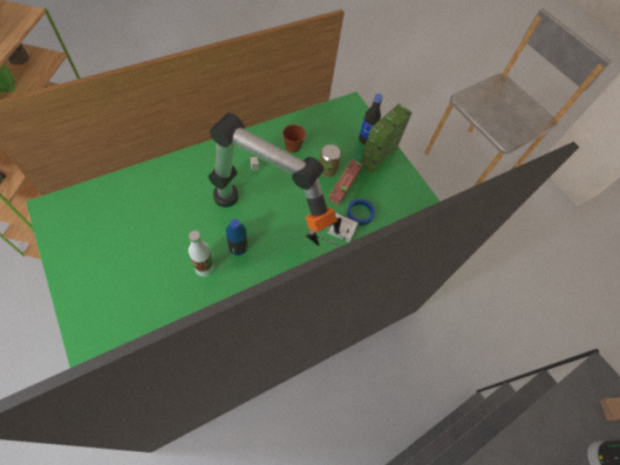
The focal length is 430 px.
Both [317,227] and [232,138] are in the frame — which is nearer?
[232,138]

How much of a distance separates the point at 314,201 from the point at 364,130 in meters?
0.531

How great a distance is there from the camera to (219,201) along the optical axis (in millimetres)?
1492

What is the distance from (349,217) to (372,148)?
263 mm

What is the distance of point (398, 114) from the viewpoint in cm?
151.9

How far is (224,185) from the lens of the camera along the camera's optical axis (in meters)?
1.392

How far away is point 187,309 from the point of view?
1.339 metres

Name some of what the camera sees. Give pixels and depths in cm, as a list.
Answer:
- box (345, 182): 157.0 cm
- bottle (371, 118): 158.7 cm

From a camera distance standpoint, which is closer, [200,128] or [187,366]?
[187,366]

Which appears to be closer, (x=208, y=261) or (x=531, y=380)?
(x=208, y=261)

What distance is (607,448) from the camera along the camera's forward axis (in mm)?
1099

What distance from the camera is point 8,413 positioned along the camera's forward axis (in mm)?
689

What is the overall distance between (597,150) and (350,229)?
170.0cm

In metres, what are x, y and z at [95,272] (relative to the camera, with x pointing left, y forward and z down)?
(0.685, 1.367, 0.127)

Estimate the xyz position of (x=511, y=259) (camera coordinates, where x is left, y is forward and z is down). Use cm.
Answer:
(-110.7, 237.4, 14.7)

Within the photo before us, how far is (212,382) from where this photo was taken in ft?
4.051

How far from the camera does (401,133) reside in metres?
1.602

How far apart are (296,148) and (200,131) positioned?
0.514 meters
